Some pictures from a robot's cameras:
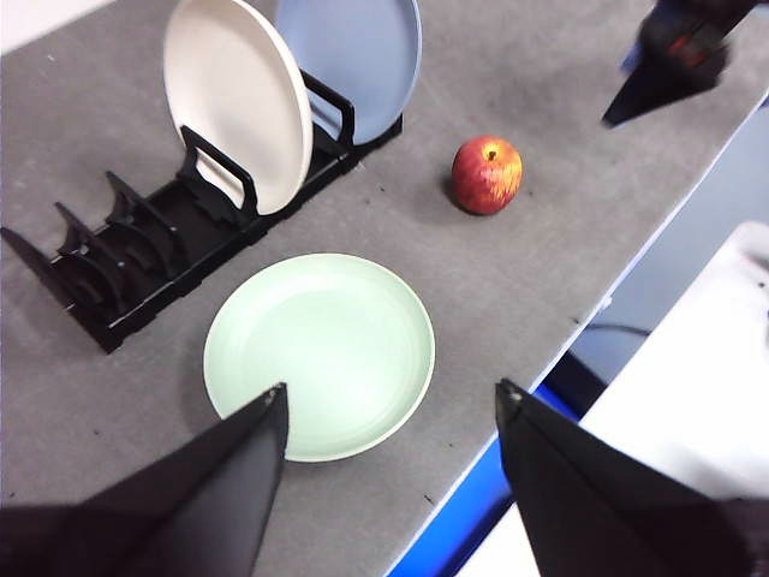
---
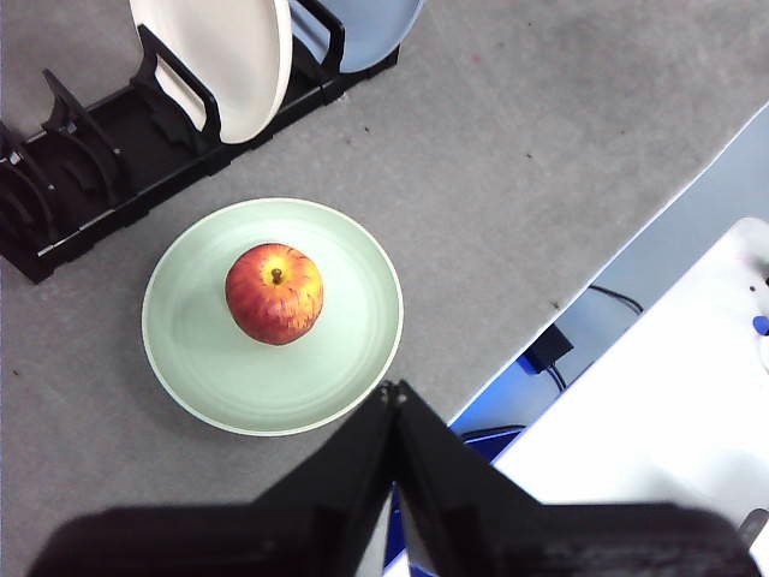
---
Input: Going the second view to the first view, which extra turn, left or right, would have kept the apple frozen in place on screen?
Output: right
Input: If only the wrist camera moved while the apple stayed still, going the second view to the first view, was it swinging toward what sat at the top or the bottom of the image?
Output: the bottom
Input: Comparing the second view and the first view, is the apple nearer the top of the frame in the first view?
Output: yes
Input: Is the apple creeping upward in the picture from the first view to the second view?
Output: no
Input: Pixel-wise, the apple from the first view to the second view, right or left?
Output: left
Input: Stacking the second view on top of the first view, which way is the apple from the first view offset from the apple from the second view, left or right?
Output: right
